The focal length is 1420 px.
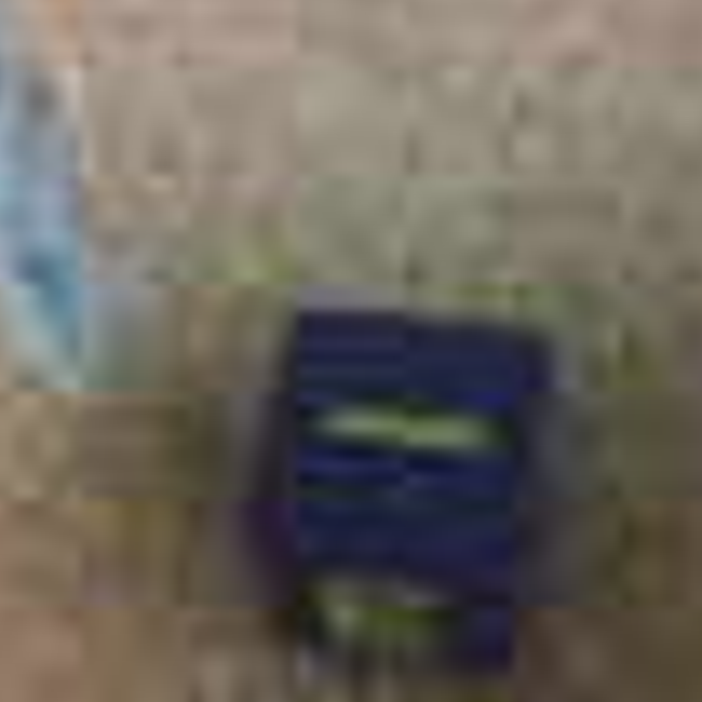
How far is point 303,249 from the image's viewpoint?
233 millimetres

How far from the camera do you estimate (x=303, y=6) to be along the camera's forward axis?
258 millimetres

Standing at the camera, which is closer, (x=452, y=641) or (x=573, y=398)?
(x=452, y=641)

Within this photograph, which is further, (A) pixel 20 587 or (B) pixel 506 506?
(A) pixel 20 587

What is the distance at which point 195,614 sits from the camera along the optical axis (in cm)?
20.4

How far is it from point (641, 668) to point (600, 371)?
0.154 feet

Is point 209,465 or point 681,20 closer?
point 209,465

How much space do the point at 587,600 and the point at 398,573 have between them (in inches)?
1.77

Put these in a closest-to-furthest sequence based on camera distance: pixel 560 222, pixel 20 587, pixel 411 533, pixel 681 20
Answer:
pixel 411 533, pixel 20 587, pixel 560 222, pixel 681 20

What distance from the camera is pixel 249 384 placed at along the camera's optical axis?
0.222 m

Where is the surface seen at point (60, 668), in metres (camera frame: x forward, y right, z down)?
(0.202, -0.040, 0.044)

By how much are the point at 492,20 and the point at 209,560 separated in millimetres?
112

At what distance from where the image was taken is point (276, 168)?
0.241 meters

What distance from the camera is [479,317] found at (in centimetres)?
22.5

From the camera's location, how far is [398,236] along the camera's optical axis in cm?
23.3

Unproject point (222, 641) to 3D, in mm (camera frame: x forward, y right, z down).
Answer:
(202, -18, 41)

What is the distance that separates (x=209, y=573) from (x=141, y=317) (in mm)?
45

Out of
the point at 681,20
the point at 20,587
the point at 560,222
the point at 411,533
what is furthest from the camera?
the point at 681,20

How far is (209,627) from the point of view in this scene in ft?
0.667

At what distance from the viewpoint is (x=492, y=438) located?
17.3 centimetres

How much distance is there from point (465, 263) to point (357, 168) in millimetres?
26

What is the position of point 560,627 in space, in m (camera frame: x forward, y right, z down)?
(0.200, 0.030, 0.039)
